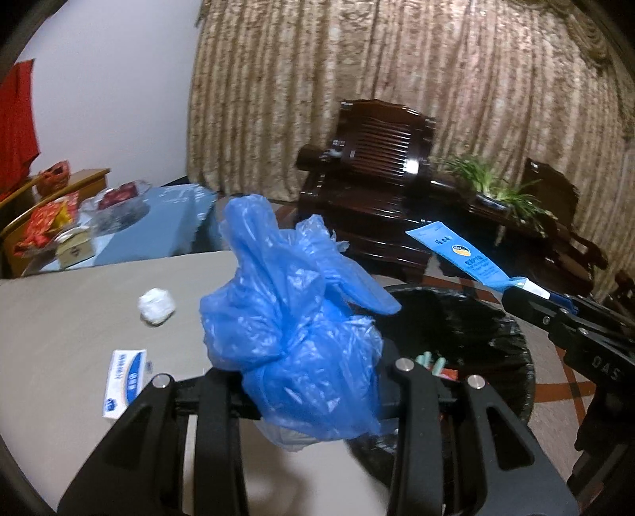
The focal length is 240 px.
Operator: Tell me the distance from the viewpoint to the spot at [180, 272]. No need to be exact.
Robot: 0.42 meters.
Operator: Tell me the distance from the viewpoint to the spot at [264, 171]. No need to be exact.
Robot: 2.09 meters.
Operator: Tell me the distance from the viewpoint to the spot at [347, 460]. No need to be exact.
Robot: 0.20 meters.
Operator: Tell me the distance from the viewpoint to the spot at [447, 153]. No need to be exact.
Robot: 1.55 meters.
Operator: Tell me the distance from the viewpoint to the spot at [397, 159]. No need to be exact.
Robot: 1.57 meters.
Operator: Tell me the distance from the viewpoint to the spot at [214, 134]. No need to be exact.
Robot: 1.97 meters.
